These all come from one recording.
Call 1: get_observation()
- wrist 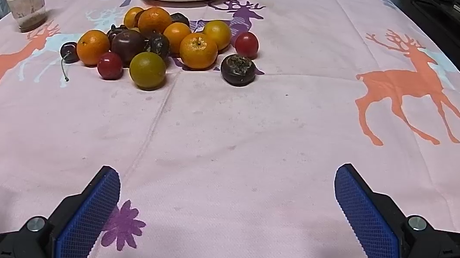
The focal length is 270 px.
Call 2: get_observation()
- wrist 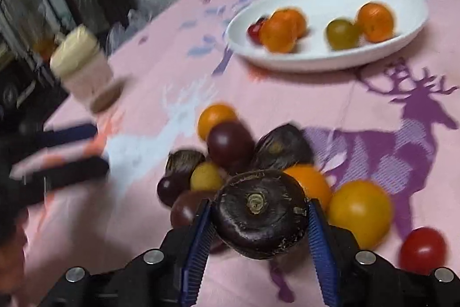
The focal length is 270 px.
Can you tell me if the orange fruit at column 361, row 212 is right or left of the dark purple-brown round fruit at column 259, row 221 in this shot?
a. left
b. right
b.
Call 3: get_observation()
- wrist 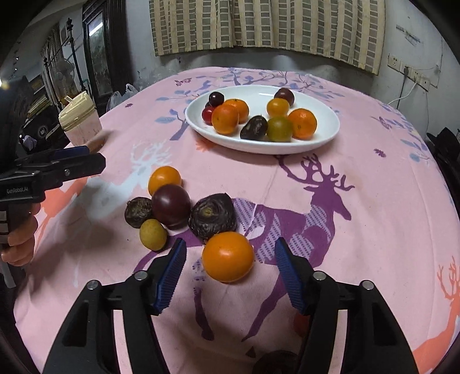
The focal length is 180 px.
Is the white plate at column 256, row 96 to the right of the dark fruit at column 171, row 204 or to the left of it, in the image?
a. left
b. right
b.
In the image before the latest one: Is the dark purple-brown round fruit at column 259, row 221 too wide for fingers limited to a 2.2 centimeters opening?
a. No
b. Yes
b.
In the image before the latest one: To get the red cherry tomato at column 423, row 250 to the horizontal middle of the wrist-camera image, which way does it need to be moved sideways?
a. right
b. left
b.
